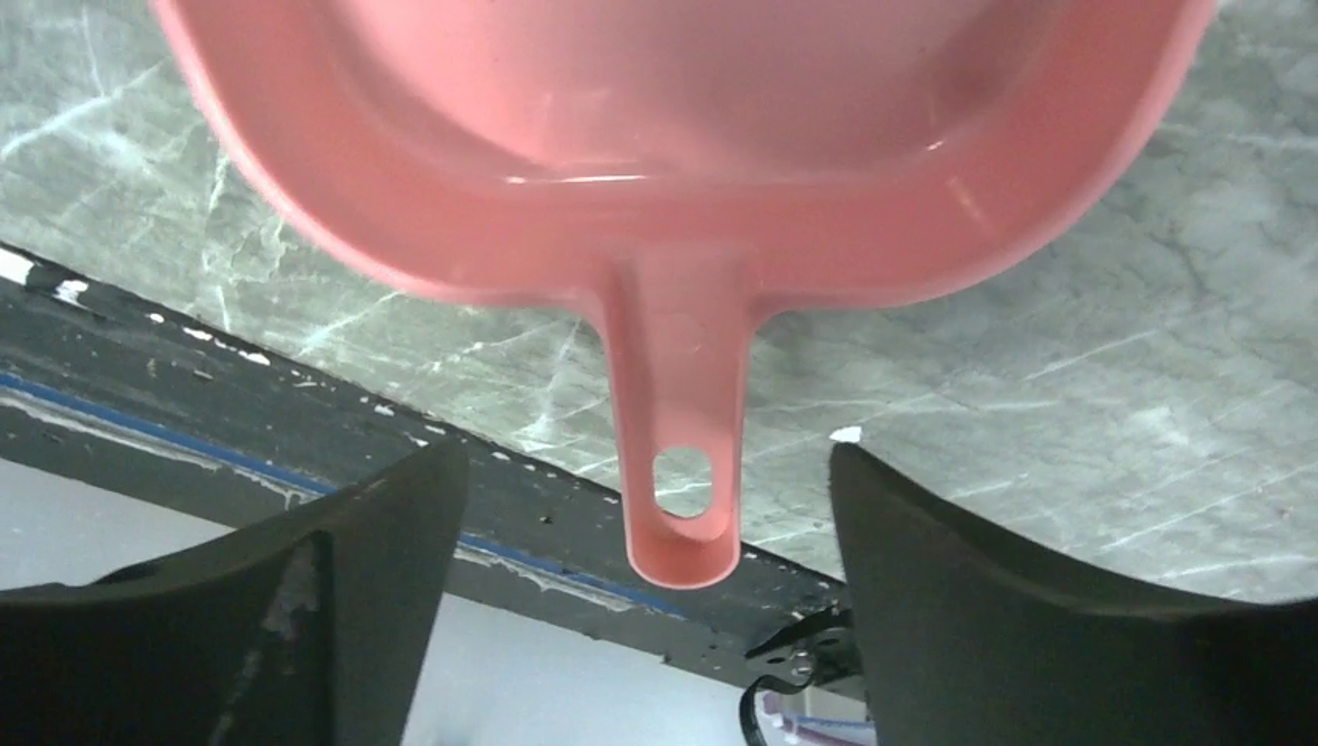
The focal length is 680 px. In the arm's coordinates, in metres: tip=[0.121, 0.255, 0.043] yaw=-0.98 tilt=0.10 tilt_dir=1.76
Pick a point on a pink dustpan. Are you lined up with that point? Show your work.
Pink dustpan: at (679, 167)
Going straight down, the gripper lands at: (663, 339)
Offset right in the image: about 0.004 m
Offset up in the image: about 0.051 m
Image right, in the arm's axes = (cos(yaw), sin(yaw)) = (cos(-0.98), sin(-0.98)) = (0.557, -0.830)
Image up, in the arm's axes = (-sin(yaw), cos(yaw)) = (0.830, 0.557)
Move = offset right * image right + offset up * image up = 0.004 * (0.557, -0.830) + 0.051 * (0.830, 0.557) = (0.045, 0.025) m
New position = tip + move = (0.121, 0.255) + (0.045, 0.025) = (0.166, 0.280) m
Length of the move = sqrt(0.045^2 + 0.025^2) = 0.051 m
Lined up (within 0.02 m)? 0.051 >= 0.02, so no
